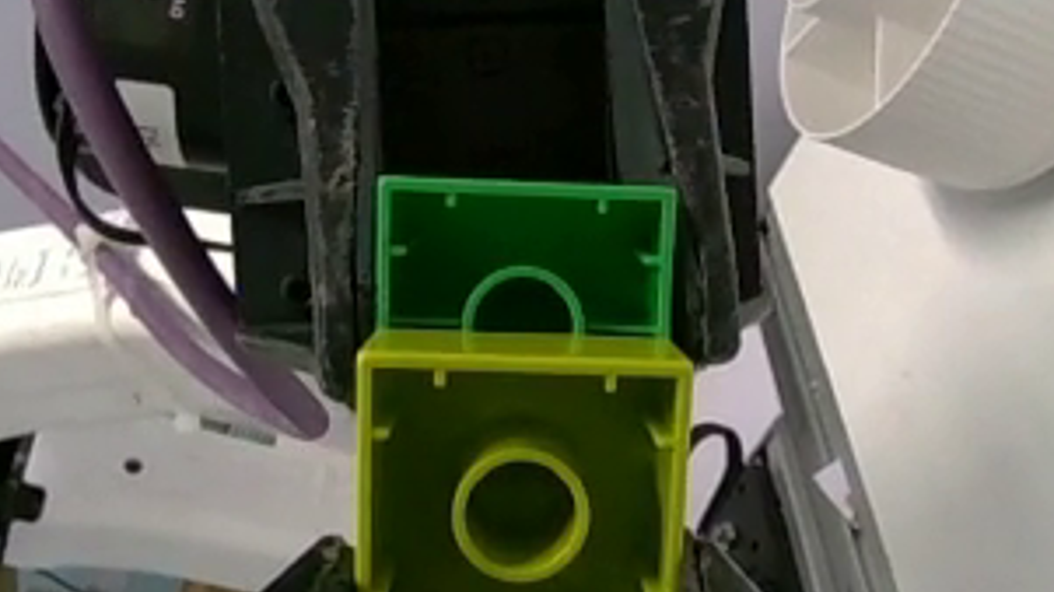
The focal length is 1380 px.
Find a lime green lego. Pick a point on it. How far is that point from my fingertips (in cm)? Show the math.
Where the fingertips would meet: at (524, 569), depth ≈ 14.9 cm
Lime green lego: at (523, 457), depth ≈ 13.1 cm
Ahead = object depth - fingertip depth = 13.1 - 14.9 = -1.8 cm
Right of the fingertips ≈ 0.1 cm
Down from the fingertips ≈ -1.3 cm
Total distance = √(ahead² + right² + down²) = √((-1.8)² + 0.1² + (-1.3)²) = 2.2 cm
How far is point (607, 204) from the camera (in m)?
0.147
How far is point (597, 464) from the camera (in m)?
0.138
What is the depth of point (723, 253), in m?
0.159
